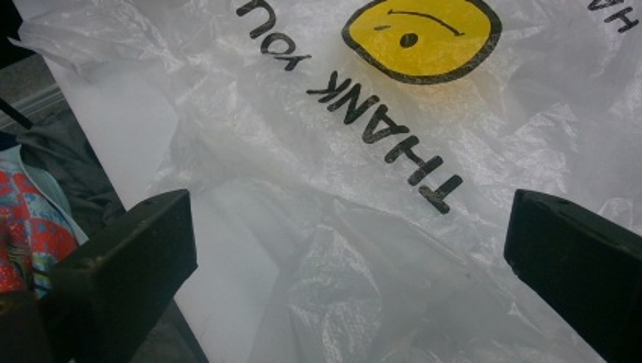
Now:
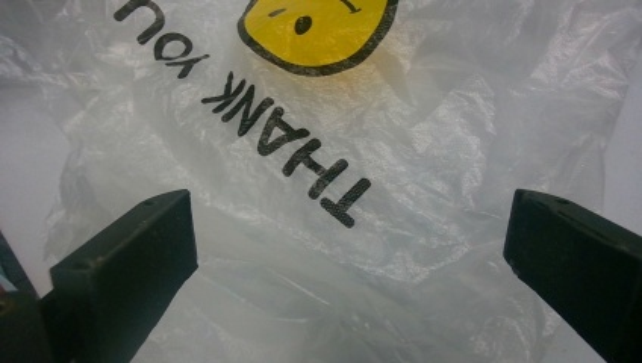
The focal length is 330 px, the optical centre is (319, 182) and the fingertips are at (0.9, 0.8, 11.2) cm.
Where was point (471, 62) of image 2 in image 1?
[558, 91]
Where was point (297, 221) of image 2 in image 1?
[394, 202]
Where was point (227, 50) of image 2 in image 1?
[331, 53]
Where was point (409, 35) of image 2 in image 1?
[508, 60]
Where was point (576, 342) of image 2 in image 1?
out of view
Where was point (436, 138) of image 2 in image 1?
[525, 149]
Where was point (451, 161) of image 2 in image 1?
[538, 170]
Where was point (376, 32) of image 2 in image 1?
[478, 54]
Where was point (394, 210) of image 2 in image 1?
[484, 205]
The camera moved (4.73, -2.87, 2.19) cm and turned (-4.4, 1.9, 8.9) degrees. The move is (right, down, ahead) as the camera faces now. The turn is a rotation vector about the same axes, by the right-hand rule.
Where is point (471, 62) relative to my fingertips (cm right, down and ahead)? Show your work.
Match in image 1: (558, 91)
Lens distortion: small
Without the rotation = (558, 91) rotated by (4.4, -1.9, -8.9) degrees = (529, 30)
Parallax in x = 529 − 471 = 58 px
Pixels from centre = 529 − 319 = 210 px
Depth = (focal length × move right − pixels from centre × move ahead) ÷ parallax = (330 × 4.73 − 210 × 2.19) ÷ 58 = (1560.9 − 459.9) ÷ 58 = 1101 ÷ 58 = 19.0 cm
Right of the camera = (x − centre x) × depth ÷ focal length = (471 − 319) × 19.0 ÷ 330 = 8.8 cm
Down from the camera = (y − centre y) × depth ÷ focal length = (62 − 182) × 19.0 ÷ 330 = -6.9 cm
Offset = (right, down, depth) − fingertips = (8.8, -6.9, 19.0) − (0.9, 0.8, 11.2) = (7.9, -7.7, 7.8) cm
Between the fingers? no
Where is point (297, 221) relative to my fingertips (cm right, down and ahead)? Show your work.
Match in image 1: (394, 202)
Lens distortion: small
Without the rotation = (394, 202) rotated by (4.4, -1.9, -8.9) degrees = (383, 166)
Parallax in x = 383 − 297 = 86 px
Pixels from centre = 383 − 319 = 64 px
Depth = (focal length × move right − pixels from centre × move ahead) ÷ parallax = (330 × 4.73 − 64 × 2.19) ÷ 86 = (1560.9 − 140.16) ÷ 86 = 1420.74 ÷ 86 = 16.5 cm
Right of the camera = (x − centre x) × depth ÷ focal length = (297 − 319) × 16.5 ÷ 330 = -1.1 cm
Down from the camera = (y − centre y) × depth ÷ focal length = (221 − 182) × 16.5 ÷ 330 = 1.9 cm
Offset = (right, down, depth) − fingertips = (-1.1, 1.9, 16.5) − (0.9, 0.8, 11.2) = (-2.0, 1.1, 5.3) cm
Between the fingers? no
